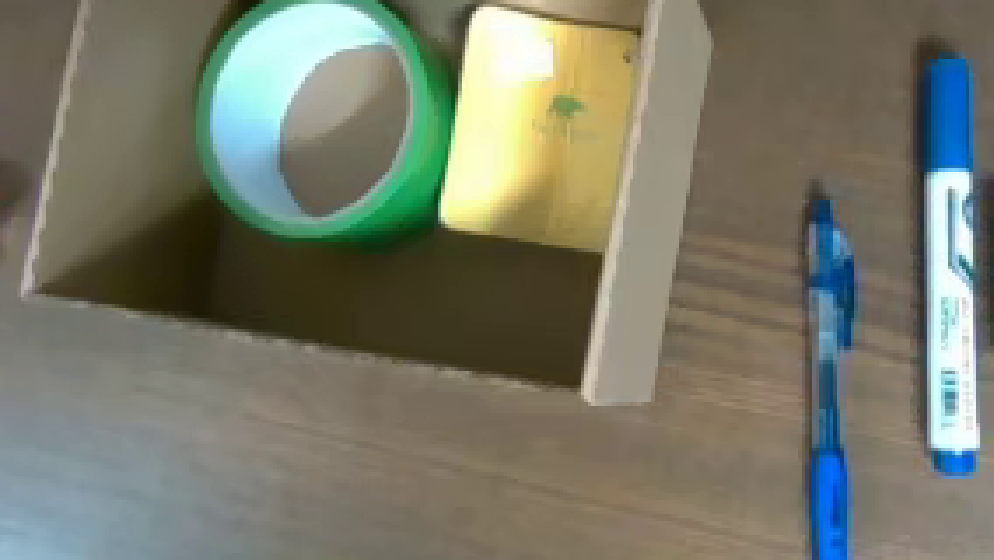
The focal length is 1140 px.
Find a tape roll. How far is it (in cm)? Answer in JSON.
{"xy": [313, 26], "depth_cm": 42.0}
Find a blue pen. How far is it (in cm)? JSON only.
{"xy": [827, 239], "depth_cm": 39.5}
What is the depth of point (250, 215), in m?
0.40
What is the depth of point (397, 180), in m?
0.39
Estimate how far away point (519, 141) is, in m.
0.41
